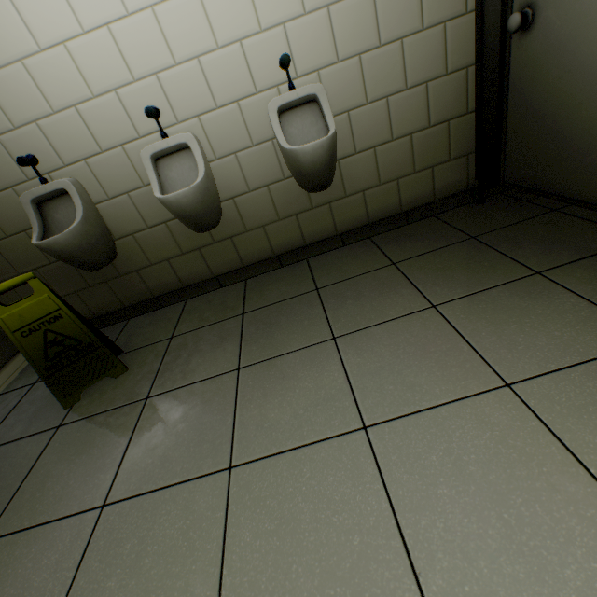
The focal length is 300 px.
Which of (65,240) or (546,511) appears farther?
(65,240)

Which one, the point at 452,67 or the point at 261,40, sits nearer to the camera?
the point at 261,40

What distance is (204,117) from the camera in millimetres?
1782

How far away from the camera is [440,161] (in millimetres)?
2064

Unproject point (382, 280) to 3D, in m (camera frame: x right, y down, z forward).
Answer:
(0.49, -0.11, 1.75)

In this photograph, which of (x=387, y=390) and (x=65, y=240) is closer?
(x=387, y=390)

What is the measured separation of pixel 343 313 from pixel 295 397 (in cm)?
55

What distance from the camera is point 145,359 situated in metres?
1.84

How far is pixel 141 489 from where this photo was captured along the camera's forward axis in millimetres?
1108

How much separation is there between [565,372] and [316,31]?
6.54 ft

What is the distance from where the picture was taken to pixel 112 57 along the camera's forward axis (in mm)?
1601

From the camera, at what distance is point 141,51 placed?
1.60m

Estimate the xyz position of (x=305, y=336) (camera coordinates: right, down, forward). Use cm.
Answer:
(4, 20, 154)

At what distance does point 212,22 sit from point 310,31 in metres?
0.52

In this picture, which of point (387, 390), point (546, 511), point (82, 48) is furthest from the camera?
point (82, 48)

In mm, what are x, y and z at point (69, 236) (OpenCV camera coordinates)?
(-1337, -362, 1742)

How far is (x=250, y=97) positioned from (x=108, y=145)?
0.90m

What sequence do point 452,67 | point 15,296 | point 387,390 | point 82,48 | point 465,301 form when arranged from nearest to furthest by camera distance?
point 387,390 < point 465,301 < point 82,48 < point 452,67 < point 15,296

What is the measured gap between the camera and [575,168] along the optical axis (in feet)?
4.56

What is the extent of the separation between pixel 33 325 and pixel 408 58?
2542mm

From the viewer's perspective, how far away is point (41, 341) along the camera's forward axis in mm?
1564

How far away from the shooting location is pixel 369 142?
6.40 feet

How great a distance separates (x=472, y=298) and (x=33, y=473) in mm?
2158
